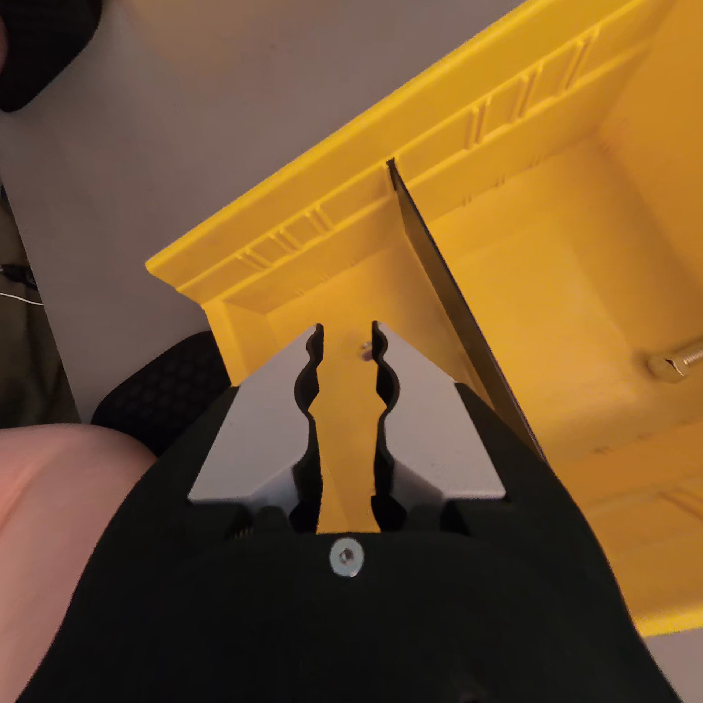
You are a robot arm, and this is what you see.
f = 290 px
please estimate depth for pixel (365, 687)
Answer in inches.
1.5
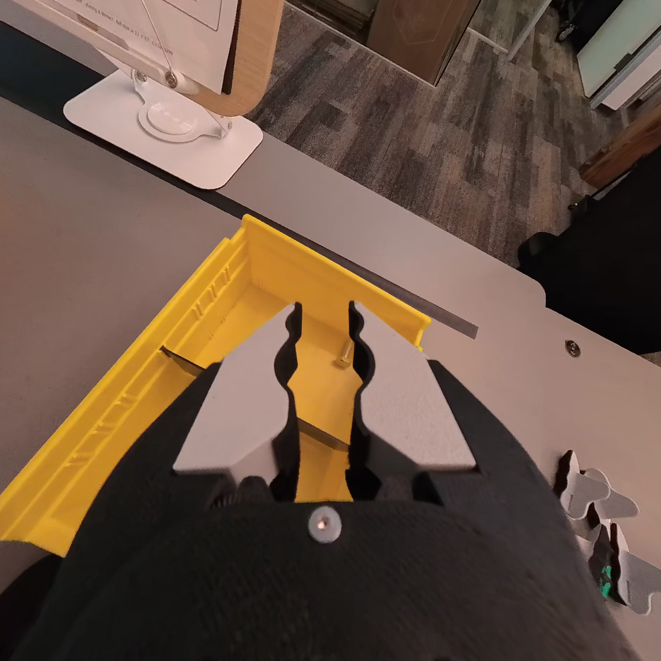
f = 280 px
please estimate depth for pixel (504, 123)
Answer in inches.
85.2
